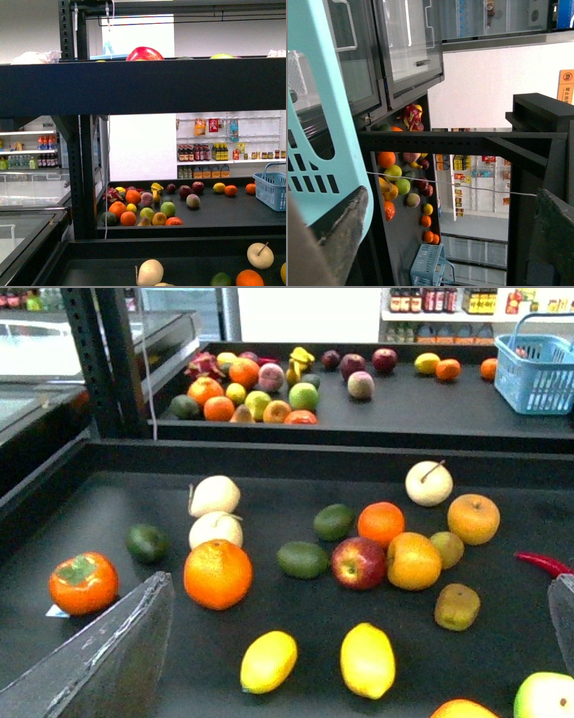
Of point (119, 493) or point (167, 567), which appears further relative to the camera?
point (119, 493)

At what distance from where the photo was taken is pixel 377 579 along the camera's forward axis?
0.674m

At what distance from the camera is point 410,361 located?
1.672 meters

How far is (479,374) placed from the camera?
1.532 meters

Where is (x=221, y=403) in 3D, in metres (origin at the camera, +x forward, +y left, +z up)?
(1.229, 0.170, 0.264)

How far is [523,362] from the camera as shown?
1.176 meters

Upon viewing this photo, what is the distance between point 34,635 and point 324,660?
0.399m

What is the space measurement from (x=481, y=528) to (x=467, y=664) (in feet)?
0.824

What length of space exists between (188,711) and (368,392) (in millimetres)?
1050

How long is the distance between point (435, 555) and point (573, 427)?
795 mm

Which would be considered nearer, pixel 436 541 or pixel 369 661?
pixel 369 661

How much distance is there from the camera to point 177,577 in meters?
0.743

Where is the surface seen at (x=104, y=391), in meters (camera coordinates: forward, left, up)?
(0.972, 0.374, 0.230)

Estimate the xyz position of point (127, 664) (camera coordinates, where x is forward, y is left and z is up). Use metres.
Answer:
(0.083, 0.028, -0.028)

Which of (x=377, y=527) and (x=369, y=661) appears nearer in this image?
(x=369, y=661)

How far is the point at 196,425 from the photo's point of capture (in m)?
1.079

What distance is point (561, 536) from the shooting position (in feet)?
2.548

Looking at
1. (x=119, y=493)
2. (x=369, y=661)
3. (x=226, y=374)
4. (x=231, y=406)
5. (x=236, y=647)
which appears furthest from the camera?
(x=226, y=374)

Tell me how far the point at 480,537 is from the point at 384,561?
19.1 cm

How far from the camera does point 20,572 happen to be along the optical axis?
771 mm

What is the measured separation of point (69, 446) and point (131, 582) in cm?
41.6

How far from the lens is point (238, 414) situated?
1.170 metres

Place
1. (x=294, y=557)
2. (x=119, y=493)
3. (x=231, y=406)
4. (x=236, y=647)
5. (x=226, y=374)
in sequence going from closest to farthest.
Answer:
(x=236, y=647) < (x=294, y=557) < (x=119, y=493) < (x=231, y=406) < (x=226, y=374)
